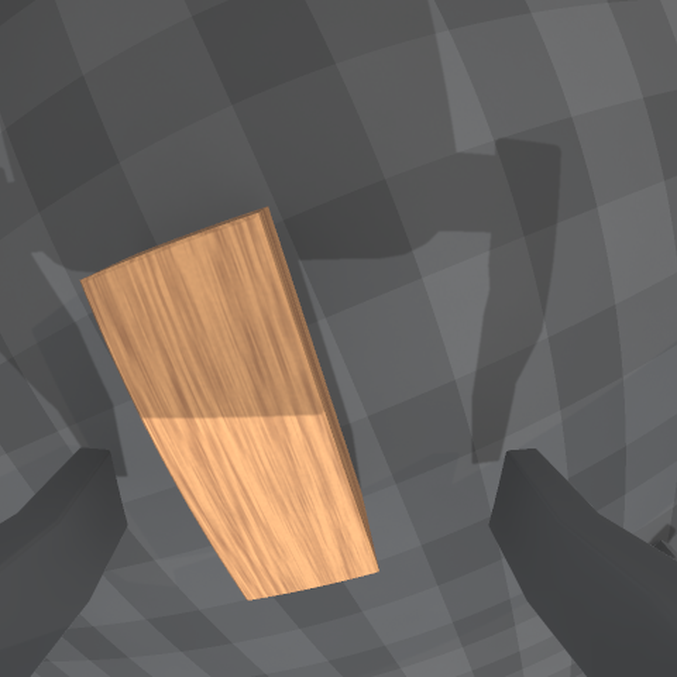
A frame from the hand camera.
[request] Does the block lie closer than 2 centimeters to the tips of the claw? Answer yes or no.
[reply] no
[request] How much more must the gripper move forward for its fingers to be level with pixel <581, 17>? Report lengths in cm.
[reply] 1.1 centimeters in the pointing direction.
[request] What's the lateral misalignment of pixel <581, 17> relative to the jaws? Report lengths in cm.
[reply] From here, 6.9 centimeters right.
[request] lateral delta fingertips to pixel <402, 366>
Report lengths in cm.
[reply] For pixel <402, 366>: 2.3 centimeters right.
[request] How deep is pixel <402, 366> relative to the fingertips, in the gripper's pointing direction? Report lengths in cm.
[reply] About 1.3 centimeters along the axis.
